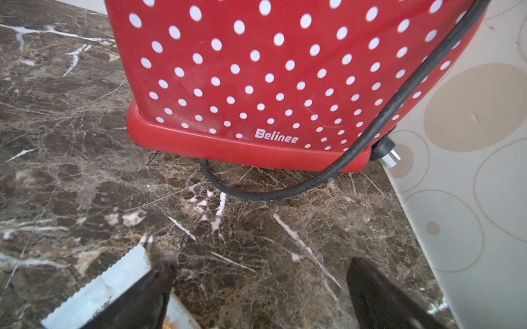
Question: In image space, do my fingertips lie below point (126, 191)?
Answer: yes

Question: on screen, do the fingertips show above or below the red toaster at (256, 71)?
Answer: below

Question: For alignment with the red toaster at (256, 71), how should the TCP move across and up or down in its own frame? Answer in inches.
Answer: 0.2 left and 3.3 up

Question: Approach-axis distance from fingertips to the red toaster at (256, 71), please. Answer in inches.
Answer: 3.0

